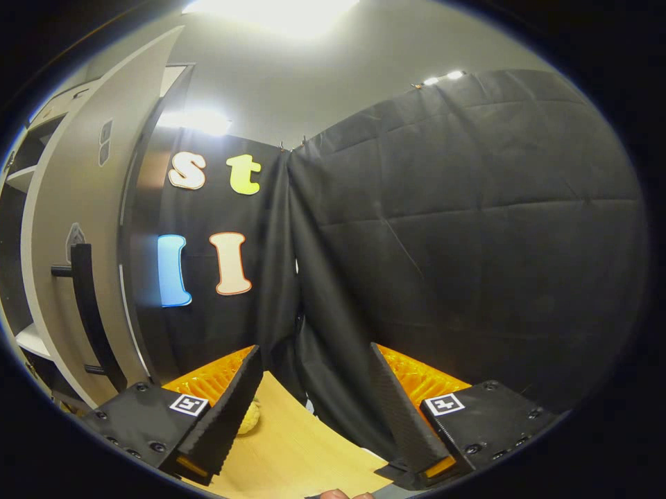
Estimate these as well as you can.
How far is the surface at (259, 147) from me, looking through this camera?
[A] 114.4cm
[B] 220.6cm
[A]
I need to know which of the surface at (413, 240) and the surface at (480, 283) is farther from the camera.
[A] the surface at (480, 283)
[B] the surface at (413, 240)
[B]
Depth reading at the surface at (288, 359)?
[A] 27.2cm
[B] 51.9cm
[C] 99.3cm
[C]
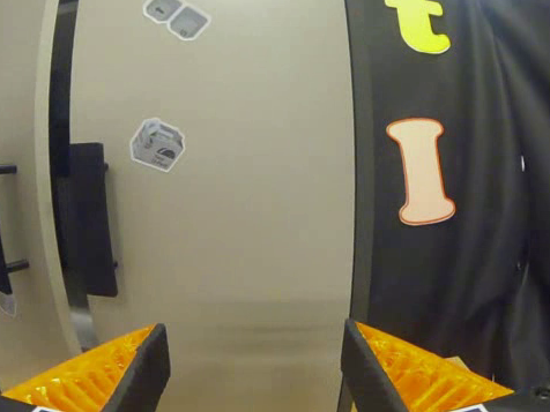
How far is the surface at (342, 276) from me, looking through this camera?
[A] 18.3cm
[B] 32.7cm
[B]
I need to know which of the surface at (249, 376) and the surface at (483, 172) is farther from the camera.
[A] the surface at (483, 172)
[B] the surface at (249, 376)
[A]
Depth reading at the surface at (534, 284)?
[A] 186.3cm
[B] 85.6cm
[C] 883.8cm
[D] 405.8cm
[B]
